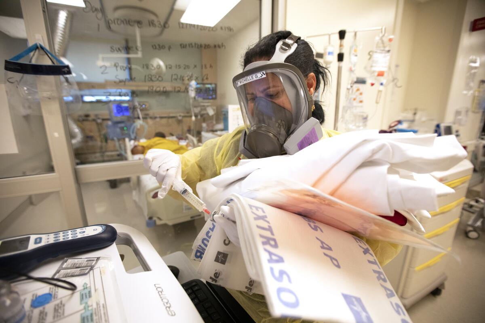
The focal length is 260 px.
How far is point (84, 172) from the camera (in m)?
0.91
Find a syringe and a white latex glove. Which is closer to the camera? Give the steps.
Syringe: at (190, 196), depth ≈ 57.9 cm
White latex glove: at (164, 168), depth ≈ 64.7 cm
Depths: 57.9 < 64.7
Answer: syringe
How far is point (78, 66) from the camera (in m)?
0.93
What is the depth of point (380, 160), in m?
0.40
